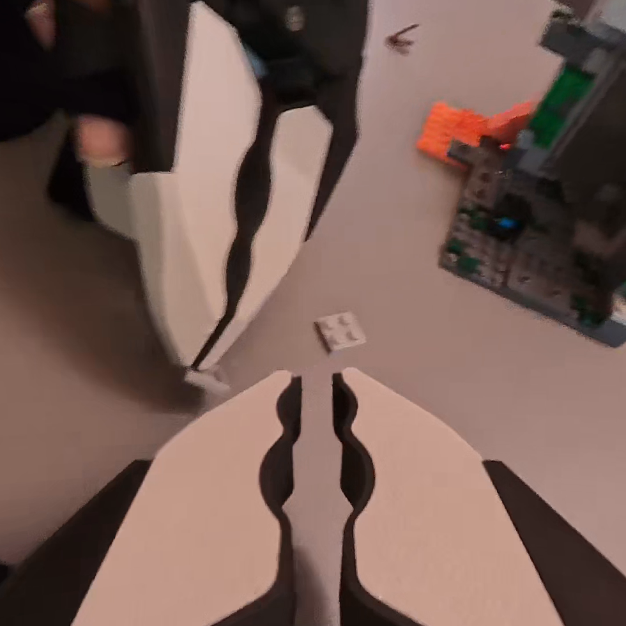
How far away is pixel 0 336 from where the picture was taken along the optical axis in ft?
0.580

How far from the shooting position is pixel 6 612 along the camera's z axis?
0.204 ft

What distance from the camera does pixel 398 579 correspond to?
6.7 cm

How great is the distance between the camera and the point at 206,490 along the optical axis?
0.276ft

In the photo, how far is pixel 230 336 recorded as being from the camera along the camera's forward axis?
16.6cm
